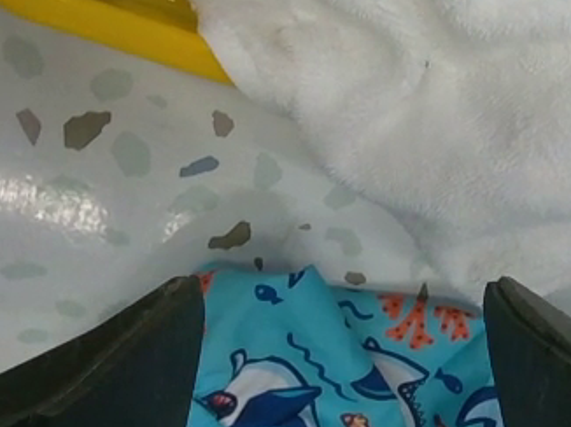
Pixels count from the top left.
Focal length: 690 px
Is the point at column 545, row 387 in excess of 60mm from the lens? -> Yep
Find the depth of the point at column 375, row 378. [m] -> 0.296m
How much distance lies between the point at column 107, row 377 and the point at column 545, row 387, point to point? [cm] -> 6.2cm
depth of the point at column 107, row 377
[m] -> 0.093m
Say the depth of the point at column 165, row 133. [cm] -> 27.9cm
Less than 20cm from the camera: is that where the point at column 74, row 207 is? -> Nope
